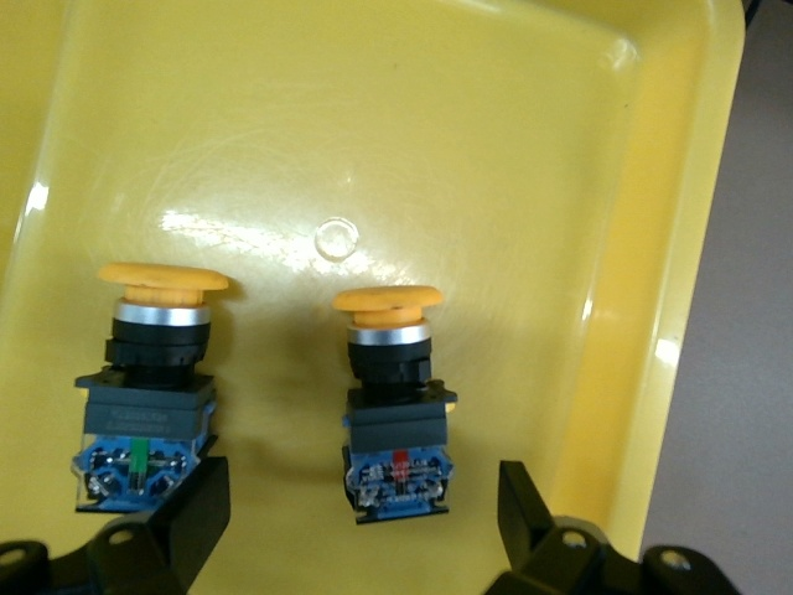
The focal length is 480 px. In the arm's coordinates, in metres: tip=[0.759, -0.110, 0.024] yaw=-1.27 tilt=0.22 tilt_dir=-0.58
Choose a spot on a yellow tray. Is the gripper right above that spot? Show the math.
Yellow tray: at (372, 124)
Where the gripper would land: (368, 474)
Offset right in the picture ≈ 0.005 m
Offset up in the picture ≈ 0.127 m
Picture right, in the arm's axes = (cos(yaw), sin(yaw)) = (cos(-1.27), sin(-1.27)) = (0.296, -0.955)
Picture up, in the arm's axes = (-sin(yaw), cos(yaw)) = (0.955, 0.296)
Move = offset right × picture right + offset up × picture up = 0.005 × (0.296, -0.955) + 0.127 × (0.955, 0.296) = (0.123, 0.033) m
Target = tip + move = (0.759, -0.110) + (0.123, 0.033) = (0.882, -0.077) m
Length of the move = √(0.123² + 0.033²) = 0.127 m
Lined up (within 0.02 m)? 0.127 ≥ 0.02, so no
